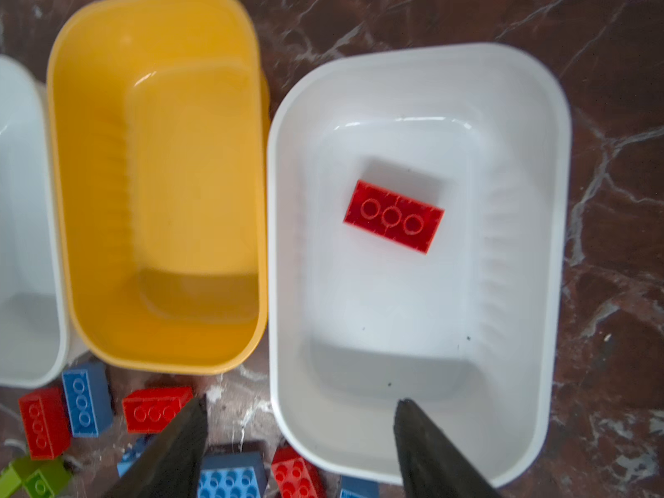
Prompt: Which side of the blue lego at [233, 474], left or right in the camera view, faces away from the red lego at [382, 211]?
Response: left

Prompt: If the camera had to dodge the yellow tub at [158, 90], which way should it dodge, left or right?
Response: right

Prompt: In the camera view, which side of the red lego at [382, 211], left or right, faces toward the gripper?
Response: left

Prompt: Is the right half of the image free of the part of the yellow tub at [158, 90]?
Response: yes

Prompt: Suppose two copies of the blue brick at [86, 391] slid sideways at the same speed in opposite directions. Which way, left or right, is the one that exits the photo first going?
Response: left

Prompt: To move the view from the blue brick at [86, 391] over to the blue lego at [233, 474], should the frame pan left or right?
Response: right

